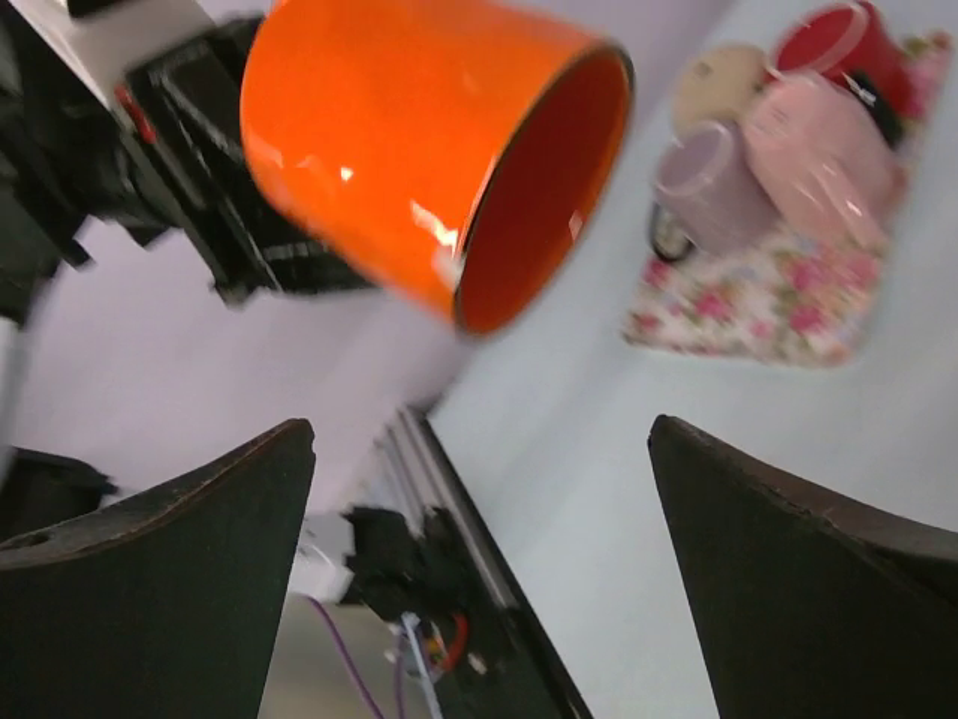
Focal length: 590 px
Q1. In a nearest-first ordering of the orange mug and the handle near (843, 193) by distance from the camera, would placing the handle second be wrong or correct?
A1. correct

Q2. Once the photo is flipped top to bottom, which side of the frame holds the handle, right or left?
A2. right

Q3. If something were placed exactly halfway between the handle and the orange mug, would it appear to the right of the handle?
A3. no

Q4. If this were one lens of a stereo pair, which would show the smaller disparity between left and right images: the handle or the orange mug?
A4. the handle

